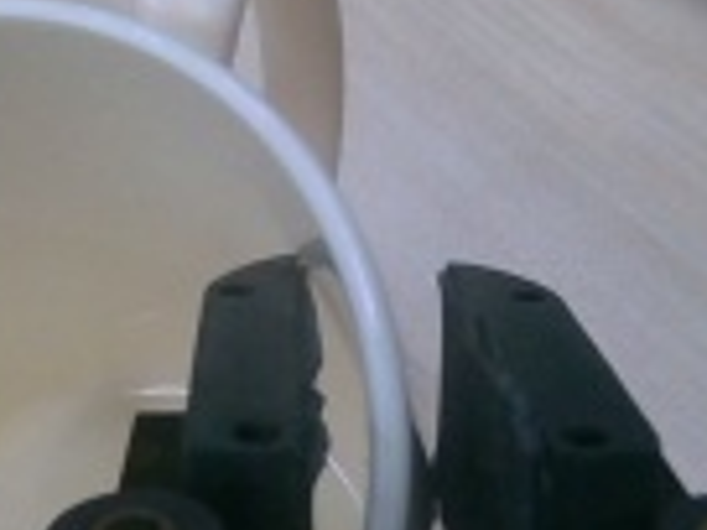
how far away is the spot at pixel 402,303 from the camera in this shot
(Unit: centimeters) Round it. approx. 18 centimetres
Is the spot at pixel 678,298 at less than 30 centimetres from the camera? yes
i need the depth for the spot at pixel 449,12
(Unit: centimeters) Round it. approx. 20 centimetres
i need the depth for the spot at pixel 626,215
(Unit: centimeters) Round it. approx. 18 centimetres
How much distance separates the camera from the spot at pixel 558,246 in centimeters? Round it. approx. 18 centimetres
